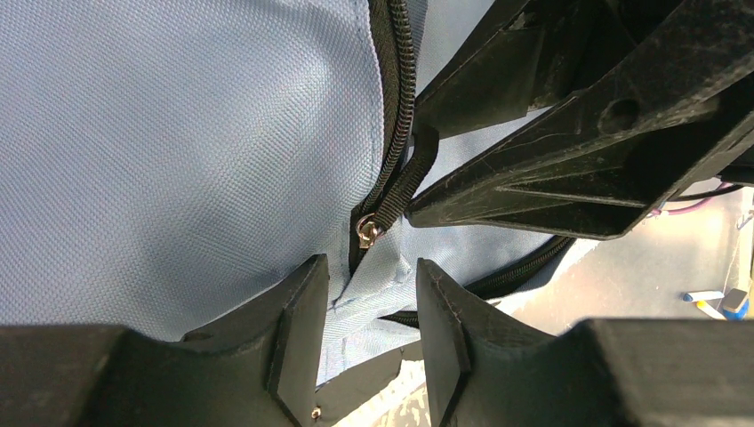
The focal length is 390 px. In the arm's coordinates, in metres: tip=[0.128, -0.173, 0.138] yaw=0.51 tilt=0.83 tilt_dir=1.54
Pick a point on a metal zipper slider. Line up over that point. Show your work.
Metal zipper slider: pixel (366, 233)
Where the gripper would land: (362, 258)
Error right in the image: about -0.002 m
Error up in the image: about 0.013 m
Image right, in the arm's axes = (cos(yaw), sin(yaw)) = (cos(0.51), sin(0.51)) = (0.873, 0.488)
Image up, in the arm's axes = (-sin(yaw), cos(yaw)) = (-0.488, 0.873)
Move = error right * image right + error up * image up = -0.002 * (0.873, 0.488) + 0.013 * (-0.488, 0.873) = (-0.008, 0.010) m
New position = tip + move = (0.128, -0.173) + (-0.008, 0.010) = (0.120, -0.163) m
Distance to move = sqrt((-0.008)^2 + 0.010^2) = 0.013 m
Already lined up (within 0.02 m)? 0.013 < 0.02, so yes
